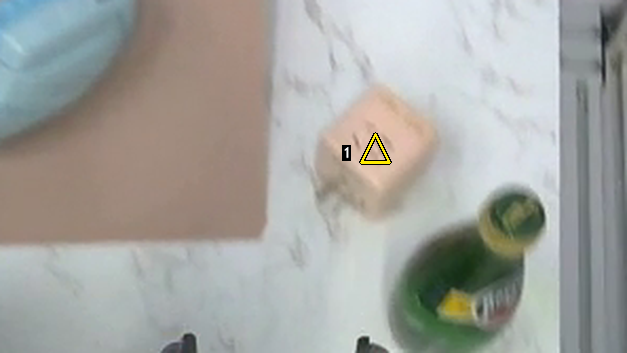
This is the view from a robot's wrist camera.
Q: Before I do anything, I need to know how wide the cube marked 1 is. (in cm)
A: Just about 6.1 cm.
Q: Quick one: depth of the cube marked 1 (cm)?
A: Around 51.4 cm.
